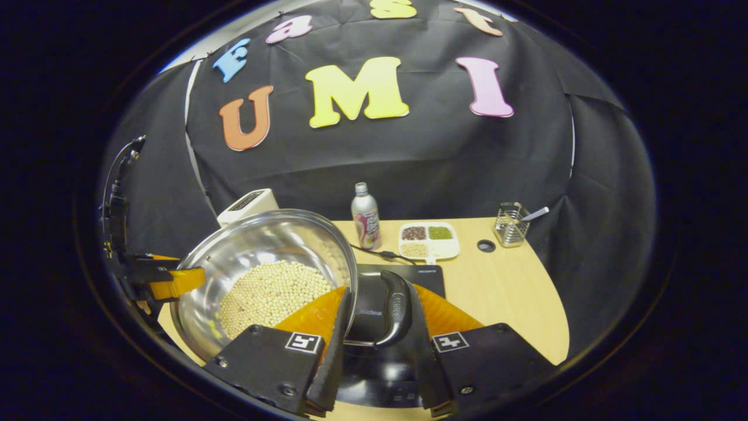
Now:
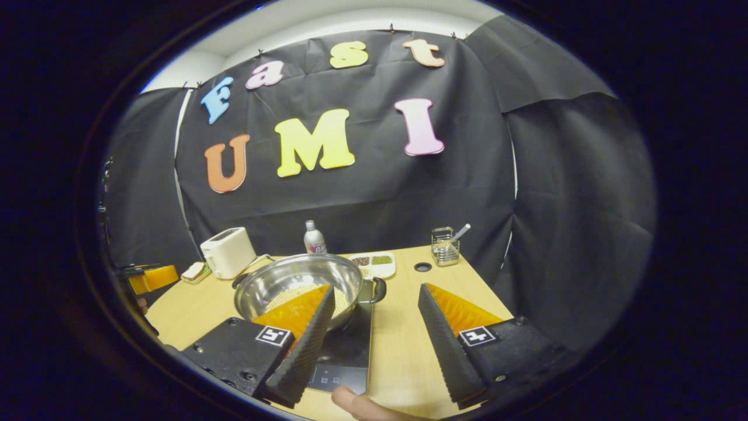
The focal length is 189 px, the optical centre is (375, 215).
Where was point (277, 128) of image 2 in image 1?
[308, 76]
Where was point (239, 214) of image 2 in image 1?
[263, 173]
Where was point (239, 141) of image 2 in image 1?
[260, 93]
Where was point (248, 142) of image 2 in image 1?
[272, 93]
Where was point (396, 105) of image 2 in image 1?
[458, 60]
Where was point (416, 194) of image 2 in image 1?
[477, 158]
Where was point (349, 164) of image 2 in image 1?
[401, 115]
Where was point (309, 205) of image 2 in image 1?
[350, 160]
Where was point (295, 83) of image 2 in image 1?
[328, 32]
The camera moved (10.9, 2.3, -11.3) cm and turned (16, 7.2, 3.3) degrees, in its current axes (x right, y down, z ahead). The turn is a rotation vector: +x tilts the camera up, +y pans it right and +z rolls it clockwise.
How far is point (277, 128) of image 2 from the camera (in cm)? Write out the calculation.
Match in image 1: (308, 76)
Lens distortion: too large to triangulate
Depth by eye: about 70.2 cm
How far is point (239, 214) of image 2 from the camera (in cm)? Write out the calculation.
Match in image 1: (263, 173)
Lens distortion: too large to triangulate
Depth by eye: about 77.7 cm
